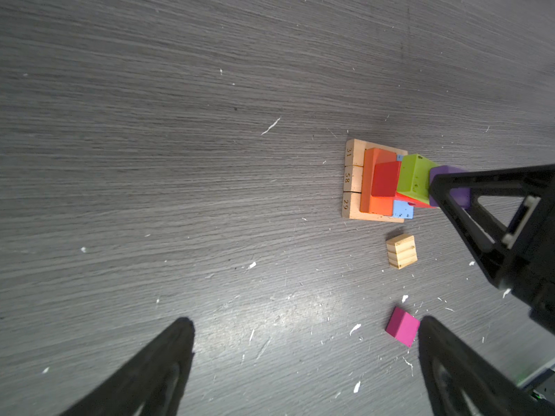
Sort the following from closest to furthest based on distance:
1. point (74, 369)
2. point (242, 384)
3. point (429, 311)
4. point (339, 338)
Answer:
point (74, 369) → point (242, 384) → point (339, 338) → point (429, 311)

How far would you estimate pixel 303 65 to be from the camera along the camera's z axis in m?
0.217

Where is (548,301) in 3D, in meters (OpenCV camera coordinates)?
(0.119, 0.039, 0.091)

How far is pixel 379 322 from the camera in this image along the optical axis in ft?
0.849

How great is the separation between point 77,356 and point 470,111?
1.581ft

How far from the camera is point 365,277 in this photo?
25.0 cm

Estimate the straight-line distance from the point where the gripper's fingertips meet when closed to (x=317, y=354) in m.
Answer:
0.167

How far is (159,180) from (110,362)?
124 mm

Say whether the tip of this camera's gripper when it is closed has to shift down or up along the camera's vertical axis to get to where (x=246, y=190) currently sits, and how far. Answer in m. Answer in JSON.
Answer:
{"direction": "up", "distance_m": 0.062}

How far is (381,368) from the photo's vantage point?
0.859 ft

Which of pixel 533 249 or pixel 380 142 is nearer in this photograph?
pixel 533 249

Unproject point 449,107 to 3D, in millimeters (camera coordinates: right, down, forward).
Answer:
(233, -127, 287)

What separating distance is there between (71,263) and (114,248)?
2.4cm

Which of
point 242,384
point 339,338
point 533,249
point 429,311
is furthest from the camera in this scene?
point 429,311

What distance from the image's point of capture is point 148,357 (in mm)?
79

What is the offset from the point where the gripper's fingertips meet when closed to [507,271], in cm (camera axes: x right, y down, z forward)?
(11.2, -1.6, 1.6)

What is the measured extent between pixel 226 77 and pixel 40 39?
0.371 ft

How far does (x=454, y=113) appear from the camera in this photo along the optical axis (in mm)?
291

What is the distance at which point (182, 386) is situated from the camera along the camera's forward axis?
0.320 feet

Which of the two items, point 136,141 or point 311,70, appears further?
point 311,70

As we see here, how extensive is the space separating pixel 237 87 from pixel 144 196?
4.32 inches

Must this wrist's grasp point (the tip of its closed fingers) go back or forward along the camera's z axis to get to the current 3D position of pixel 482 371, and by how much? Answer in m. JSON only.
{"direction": "back", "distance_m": 0.035}

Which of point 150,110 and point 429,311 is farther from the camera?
point 429,311

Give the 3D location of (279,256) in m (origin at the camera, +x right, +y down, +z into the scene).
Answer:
(0.003, 0.041, 0.217)

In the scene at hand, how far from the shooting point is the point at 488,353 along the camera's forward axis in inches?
12.97

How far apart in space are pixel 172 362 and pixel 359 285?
205mm

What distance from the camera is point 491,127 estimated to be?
0.320m
